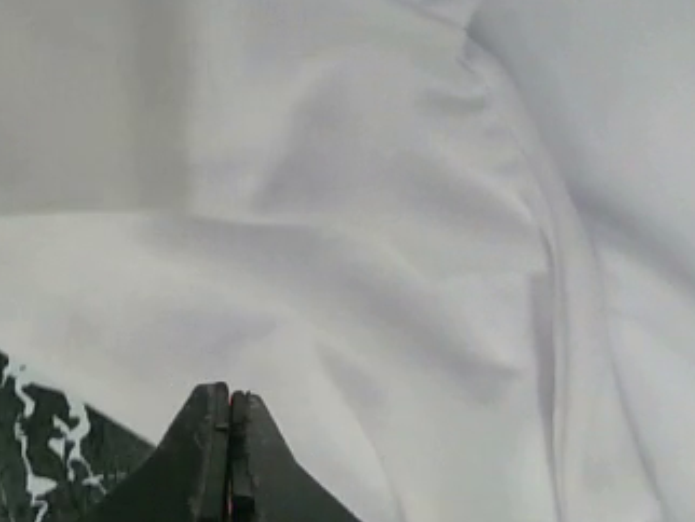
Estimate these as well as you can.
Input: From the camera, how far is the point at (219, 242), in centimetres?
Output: I'd say 19.0 centimetres.
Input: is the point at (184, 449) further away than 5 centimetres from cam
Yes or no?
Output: Yes.
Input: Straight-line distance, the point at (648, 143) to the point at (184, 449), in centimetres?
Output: roughly 15.4 centimetres
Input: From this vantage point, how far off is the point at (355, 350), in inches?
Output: About 8.5 inches.
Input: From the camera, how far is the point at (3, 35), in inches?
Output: I'd say 6.0 inches.
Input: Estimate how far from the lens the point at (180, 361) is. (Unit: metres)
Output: About 0.208 metres.
